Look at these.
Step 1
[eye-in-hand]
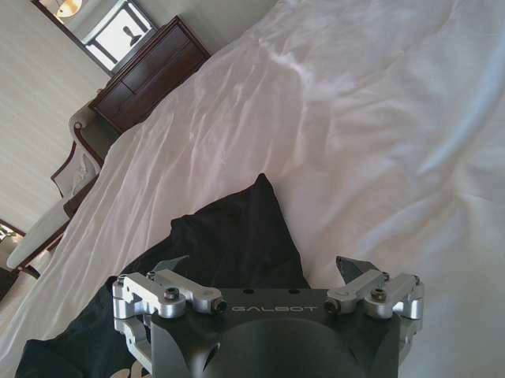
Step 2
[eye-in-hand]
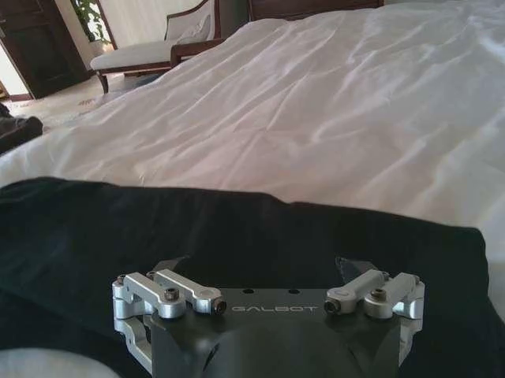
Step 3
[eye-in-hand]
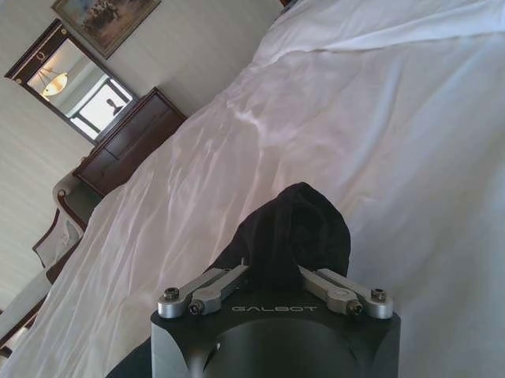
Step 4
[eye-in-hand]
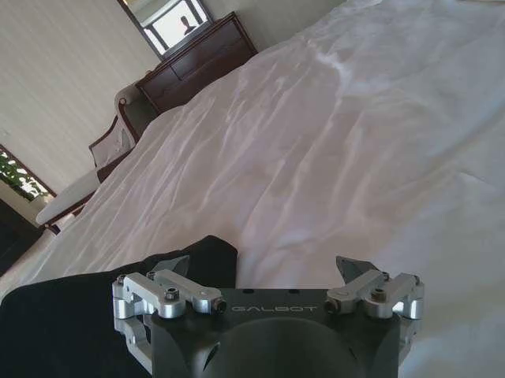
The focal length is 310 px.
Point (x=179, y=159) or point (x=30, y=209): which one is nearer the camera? Point (x=179, y=159)
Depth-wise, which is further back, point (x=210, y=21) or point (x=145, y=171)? Point (x=210, y=21)
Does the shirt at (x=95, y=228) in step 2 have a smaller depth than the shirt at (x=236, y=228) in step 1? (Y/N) Y
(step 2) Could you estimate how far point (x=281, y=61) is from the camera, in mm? 799 millimetres
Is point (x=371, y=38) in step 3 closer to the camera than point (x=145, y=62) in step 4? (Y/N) Y
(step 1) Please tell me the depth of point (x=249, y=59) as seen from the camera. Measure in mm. 956 millimetres
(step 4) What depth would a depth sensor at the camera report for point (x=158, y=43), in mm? 3208 millimetres
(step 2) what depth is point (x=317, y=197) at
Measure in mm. 338 millimetres
